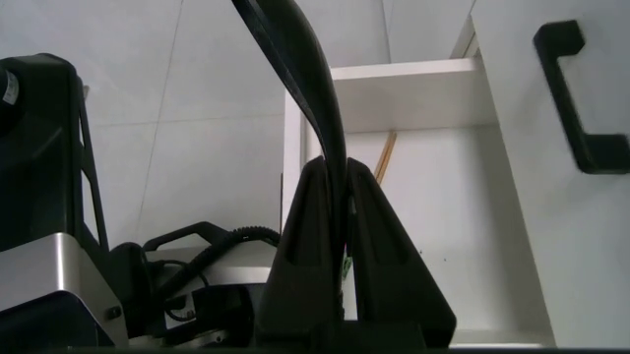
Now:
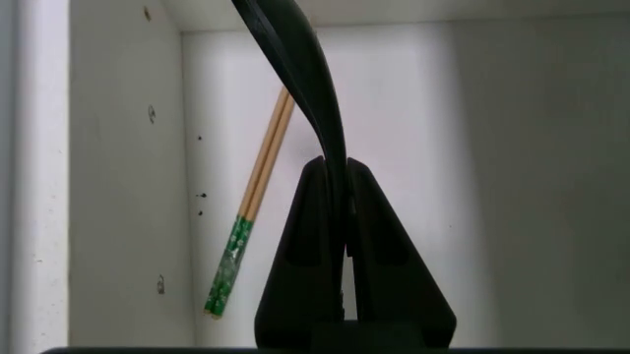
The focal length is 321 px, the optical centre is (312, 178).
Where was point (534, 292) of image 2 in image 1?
[535, 284]
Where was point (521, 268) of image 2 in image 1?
[526, 269]
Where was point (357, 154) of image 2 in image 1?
[421, 199]
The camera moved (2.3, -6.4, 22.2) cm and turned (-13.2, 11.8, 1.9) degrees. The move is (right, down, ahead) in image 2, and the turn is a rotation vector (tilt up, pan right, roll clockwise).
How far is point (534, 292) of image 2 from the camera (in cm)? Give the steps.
In image 1: (535, 284)
Lens distortion: small
Without the rotation = (535, 284) rotated by (13.2, -11.8, -1.9) degrees = (443, 194)
Parallax in y = 194 - 292 = -98 px
Pixels from centre = 194 - 178 = 16 px
Depth = (focal length * move down - pixels from centre * move ahead) / parallax = (321 * (-6.4) - 16 * 22.2) / (-98) = (-2054.4 - 355.2) / (-98) = -2409.6 / (-98) = 24.6 cm
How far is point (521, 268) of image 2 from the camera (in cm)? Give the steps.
In image 1: (526, 269)
Lens distortion: small
Without the rotation = (526, 269) rotated by (13.2, -11.8, -1.9) degrees = (437, 182)
Parallax in y = 182 - 268 = -86 px
Pixels from centre = 182 - 178 = 4 px
Depth = (focal length * move down - pixels from centre * move ahead) / parallax = (321 * (-6.4) - 4 * 22.2) / (-86) = (-2054.4 - 88.8) / (-86) = -2143.2 / (-86) = 24.9 cm
